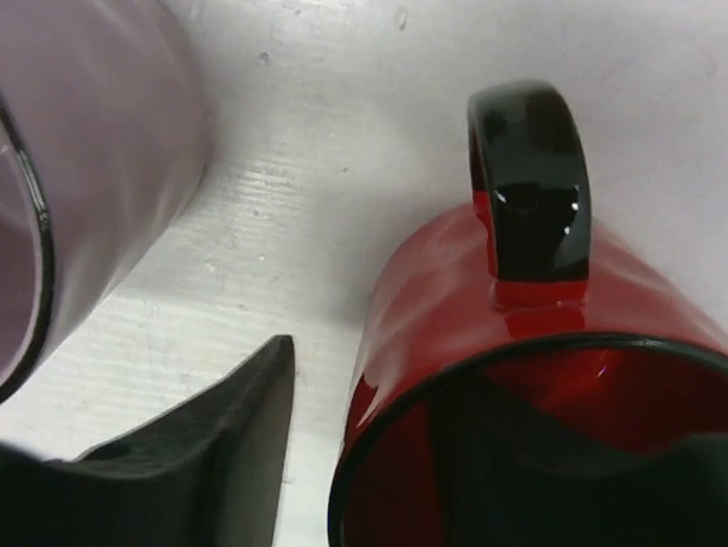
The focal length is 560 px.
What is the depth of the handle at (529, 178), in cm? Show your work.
Actual size: about 3.2 cm
Opposite edges: (517, 82), (543, 284)
Apparent size = sqrt((543 - 517)^2 + (284 - 82)^2) = 204 px
Depth = focal length * actual size / apparent size = 560 * 3.2 / 204 = 8.8 cm
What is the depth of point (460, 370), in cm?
8.6
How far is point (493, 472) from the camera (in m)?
0.071
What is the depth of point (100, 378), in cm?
19.8
